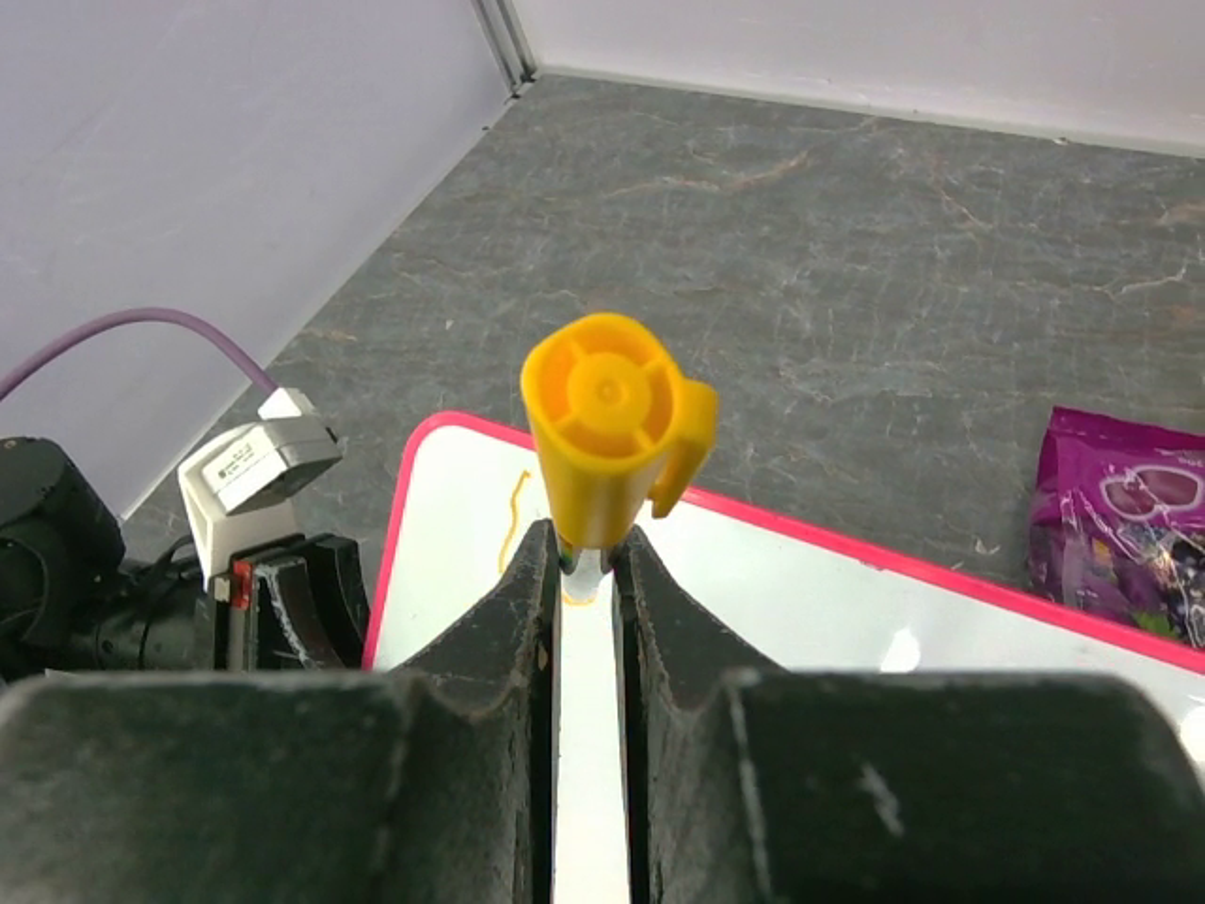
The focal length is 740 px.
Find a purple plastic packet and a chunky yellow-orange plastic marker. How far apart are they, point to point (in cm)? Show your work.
Purple plastic packet: pixel (1119, 494), depth ~ 32.7 cm
Chunky yellow-orange plastic marker: pixel (622, 424), depth ~ 6.3 cm
Offset in the image plane ~ 23.3 cm
Depth offset = 32.7 - 6.3 = 26.4 cm
Straight-line distance = sqrt(offset in the image plane**2 + depth offset**2) = sqrt(23.3**2 + 26.4**2) = 35.2 cm
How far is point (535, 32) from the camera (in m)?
0.808
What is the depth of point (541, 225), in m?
0.660
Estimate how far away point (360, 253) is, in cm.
73.7
